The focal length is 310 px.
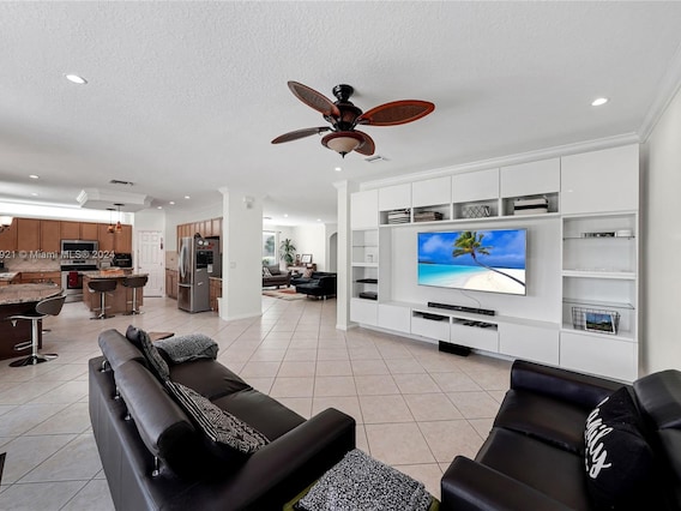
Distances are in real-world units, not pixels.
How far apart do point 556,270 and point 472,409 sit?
1.97 m

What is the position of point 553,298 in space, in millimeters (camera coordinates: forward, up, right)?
(3550, -494, 2470)

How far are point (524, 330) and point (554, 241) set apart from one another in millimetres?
1090

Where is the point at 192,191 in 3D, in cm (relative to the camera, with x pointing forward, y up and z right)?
(597, 123, -282)

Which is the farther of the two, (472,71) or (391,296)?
(391,296)

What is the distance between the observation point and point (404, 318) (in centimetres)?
446

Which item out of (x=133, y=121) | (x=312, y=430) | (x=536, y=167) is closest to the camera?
(x=312, y=430)

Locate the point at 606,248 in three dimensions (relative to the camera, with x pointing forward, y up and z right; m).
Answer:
(3.26, 0.07, 2.84)

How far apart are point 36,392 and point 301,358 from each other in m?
2.57

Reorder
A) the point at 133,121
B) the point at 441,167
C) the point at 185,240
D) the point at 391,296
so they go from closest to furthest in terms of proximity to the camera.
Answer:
the point at 133,121 → the point at 441,167 → the point at 391,296 → the point at 185,240

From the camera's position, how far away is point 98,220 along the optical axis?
8673mm

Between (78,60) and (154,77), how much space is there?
400 millimetres

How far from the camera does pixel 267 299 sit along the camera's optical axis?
871cm

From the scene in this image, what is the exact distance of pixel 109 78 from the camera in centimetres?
215

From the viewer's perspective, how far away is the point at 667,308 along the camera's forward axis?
2.31 meters

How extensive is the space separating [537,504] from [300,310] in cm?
648

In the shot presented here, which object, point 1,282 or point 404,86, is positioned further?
point 1,282

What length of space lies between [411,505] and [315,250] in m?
12.4

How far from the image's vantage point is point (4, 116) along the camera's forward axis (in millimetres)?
2761

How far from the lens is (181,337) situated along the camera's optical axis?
271 cm

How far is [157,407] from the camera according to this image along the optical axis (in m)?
1.09

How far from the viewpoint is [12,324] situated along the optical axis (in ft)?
12.7

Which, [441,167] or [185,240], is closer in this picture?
[441,167]
